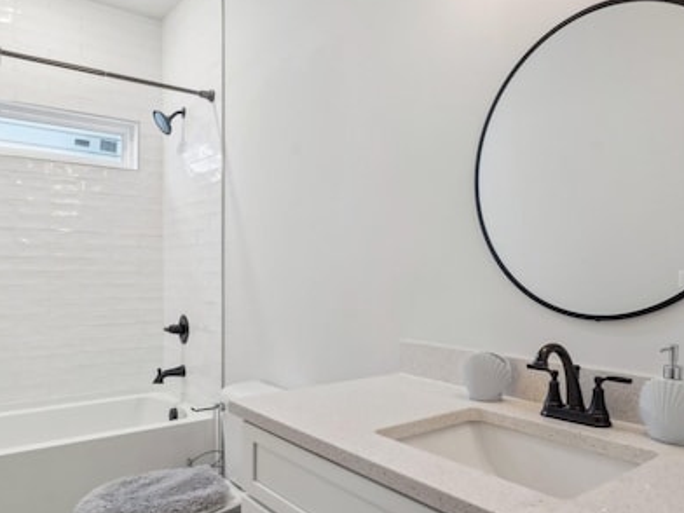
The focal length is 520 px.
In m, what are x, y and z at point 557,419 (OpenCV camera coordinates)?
(0.46, 0.35, 1.08)

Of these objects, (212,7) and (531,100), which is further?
(212,7)

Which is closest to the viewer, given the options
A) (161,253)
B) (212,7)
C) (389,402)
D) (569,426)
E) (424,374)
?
(569,426)

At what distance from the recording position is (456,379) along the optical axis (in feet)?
4.73

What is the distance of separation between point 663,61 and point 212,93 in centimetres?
235

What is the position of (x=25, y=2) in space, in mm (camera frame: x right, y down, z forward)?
(-1751, -1420, 3174)

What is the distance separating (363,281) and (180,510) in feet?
3.21

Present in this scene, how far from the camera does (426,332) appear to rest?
5.17ft

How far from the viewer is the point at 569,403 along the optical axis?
1.08m

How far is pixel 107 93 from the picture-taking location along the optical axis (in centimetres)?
341

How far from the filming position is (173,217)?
11.3 ft

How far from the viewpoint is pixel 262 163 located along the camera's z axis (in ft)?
8.09

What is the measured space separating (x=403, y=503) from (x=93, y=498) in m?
1.48

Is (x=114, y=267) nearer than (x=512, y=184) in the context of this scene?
No

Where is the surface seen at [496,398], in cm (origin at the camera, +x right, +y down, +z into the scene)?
(38, 35, 125)

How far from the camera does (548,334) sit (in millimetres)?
1221

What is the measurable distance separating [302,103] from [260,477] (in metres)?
1.47

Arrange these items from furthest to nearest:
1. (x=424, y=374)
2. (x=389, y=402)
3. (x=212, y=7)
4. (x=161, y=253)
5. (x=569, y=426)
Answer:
(x=161, y=253) > (x=212, y=7) > (x=424, y=374) > (x=389, y=402) > (x=569, y=426)

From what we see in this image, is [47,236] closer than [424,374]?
No

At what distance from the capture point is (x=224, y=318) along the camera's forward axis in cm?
278

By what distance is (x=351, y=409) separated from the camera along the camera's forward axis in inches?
47.7

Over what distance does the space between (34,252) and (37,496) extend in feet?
4.50

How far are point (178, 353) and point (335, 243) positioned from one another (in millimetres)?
1768
